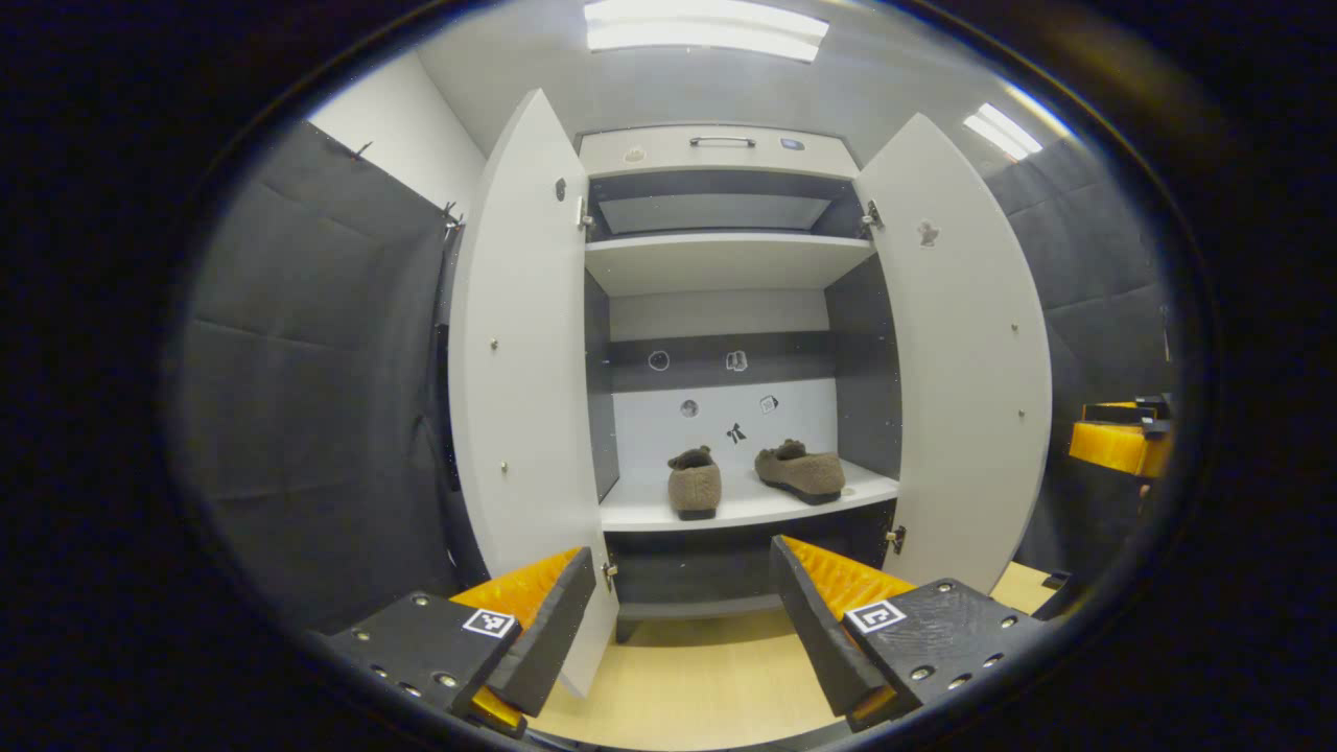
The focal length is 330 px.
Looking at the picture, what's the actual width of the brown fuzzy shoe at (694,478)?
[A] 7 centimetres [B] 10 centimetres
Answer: A
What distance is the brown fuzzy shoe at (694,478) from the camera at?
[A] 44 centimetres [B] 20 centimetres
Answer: A
